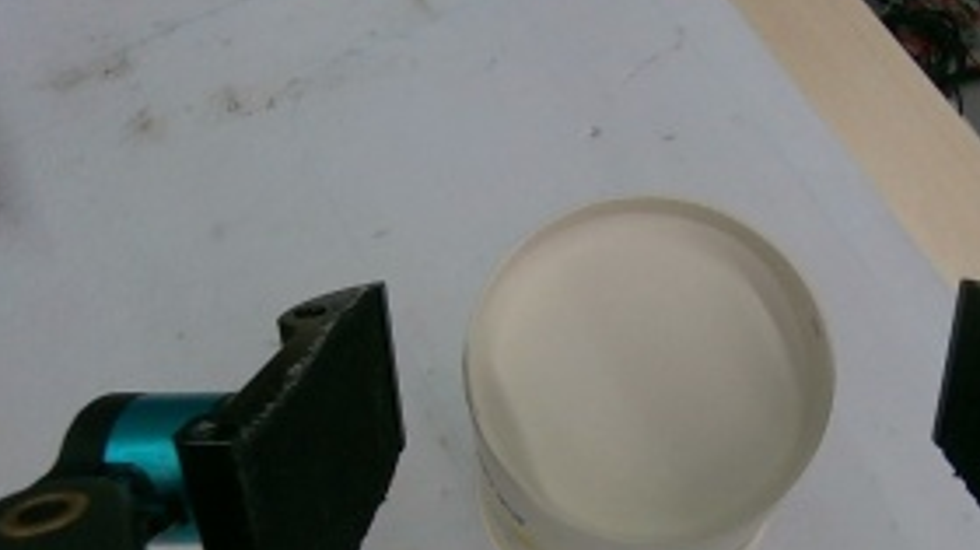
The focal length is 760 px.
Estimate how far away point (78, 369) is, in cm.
29.6
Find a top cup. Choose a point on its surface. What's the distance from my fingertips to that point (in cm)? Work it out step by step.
Where the fingertips would meet: at (668, 415), depth ≈ 11.2 cm
Top cup: at (649, 373), depth ≈ 11.6 cm
Ahead = object depth - fingertip depth = 11.6 - 11.2 = 0.4 cm
Right of the fingertips ≈ -0.3 cm
Down from the fingertips ≈ -0.6 cm
Distance = sqrt(ahead^2 + right^2 + down^2) = sqrt(0.4^2 + (-0.3)^2 + (-0.6)^2) = 0.8 cm
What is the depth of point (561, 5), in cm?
35.9
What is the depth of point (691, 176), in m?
0.331
